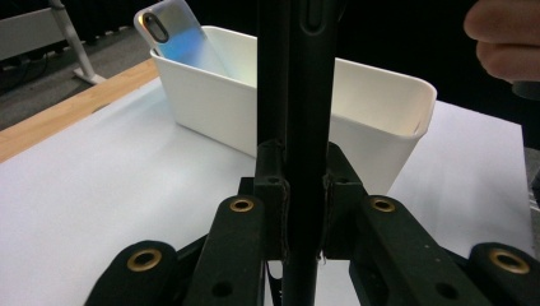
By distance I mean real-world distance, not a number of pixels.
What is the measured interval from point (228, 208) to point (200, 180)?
226 millimetres

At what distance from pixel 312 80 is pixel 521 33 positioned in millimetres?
111

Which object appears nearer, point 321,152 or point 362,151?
point 321,152

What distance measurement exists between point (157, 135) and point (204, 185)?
4.06 inches

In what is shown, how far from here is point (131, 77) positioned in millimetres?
477

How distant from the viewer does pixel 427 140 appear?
345mm

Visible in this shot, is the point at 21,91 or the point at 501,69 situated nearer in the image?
the point at 501,69

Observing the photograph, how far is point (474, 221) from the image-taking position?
0.861ft

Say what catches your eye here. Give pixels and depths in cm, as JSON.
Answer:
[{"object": "phone", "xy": [175, 31], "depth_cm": 30.3}, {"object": "white bin", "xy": [357, 107], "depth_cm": 30.6}]

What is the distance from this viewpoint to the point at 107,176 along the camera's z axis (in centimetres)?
28.9

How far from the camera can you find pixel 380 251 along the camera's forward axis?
6.1cm

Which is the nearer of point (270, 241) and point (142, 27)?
point (270, 241)

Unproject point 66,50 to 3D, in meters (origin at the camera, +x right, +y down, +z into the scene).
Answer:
(-1.363, -0.692, 1.840)

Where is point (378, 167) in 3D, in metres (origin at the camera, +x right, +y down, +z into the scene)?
(0.089, 0.012, 0.227)

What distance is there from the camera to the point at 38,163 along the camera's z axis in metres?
0.299

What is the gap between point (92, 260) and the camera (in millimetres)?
224

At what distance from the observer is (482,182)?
0.297m

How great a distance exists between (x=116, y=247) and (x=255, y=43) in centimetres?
25.2
